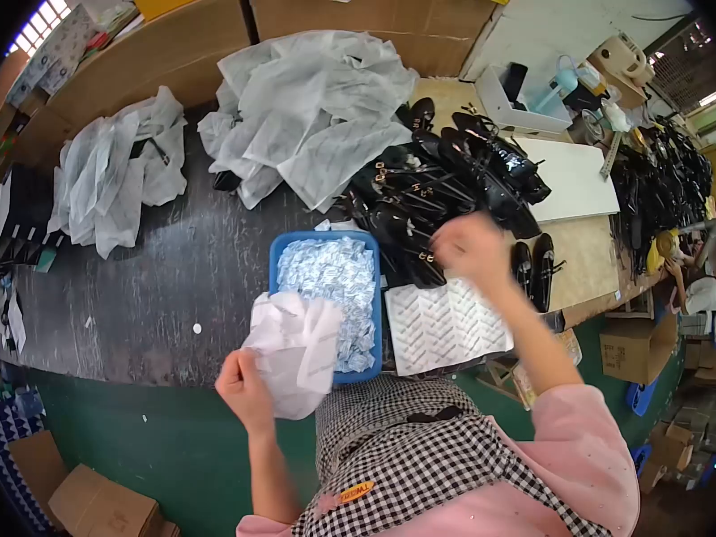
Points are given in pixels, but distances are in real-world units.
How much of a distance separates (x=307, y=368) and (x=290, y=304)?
0.098m

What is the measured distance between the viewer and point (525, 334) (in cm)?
32.2

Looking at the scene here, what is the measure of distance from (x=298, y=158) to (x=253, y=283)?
0.322 m

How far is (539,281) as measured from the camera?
645 millimetres

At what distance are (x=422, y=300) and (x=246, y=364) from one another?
459mm

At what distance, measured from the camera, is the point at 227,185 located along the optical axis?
66.1cm

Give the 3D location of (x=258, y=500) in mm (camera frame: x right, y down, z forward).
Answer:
(-152, 339, 276)

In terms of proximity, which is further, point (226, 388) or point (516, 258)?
point (516, 258)

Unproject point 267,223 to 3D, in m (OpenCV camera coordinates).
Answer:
(-0.235, -0.116, 0.678)

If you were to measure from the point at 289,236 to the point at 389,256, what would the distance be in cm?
23.4

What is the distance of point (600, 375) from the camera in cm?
146.2

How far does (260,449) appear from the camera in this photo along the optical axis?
0.294 metres

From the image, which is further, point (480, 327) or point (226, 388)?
point (480, 327)

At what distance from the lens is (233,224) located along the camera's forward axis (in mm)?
669

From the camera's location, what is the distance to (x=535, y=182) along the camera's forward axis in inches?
20.49

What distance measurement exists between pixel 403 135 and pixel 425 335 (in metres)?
0.487

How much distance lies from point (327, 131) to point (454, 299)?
0.502 m

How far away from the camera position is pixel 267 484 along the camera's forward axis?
0.283 m

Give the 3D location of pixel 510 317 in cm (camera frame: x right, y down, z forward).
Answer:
(21.4, 6.8, 33.8)

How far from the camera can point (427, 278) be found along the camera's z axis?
60.4 cm
